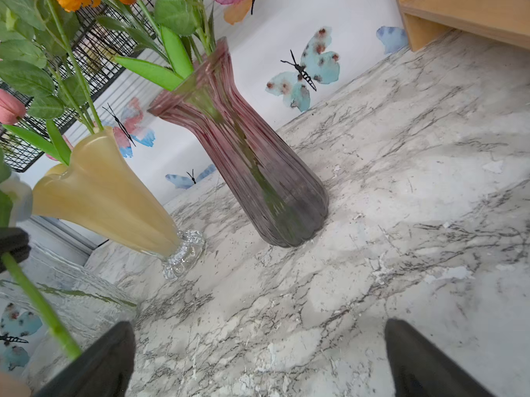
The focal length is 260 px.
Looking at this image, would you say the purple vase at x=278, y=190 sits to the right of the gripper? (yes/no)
yes

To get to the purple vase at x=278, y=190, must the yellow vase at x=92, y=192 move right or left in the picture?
right

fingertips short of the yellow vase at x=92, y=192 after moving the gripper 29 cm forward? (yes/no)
no

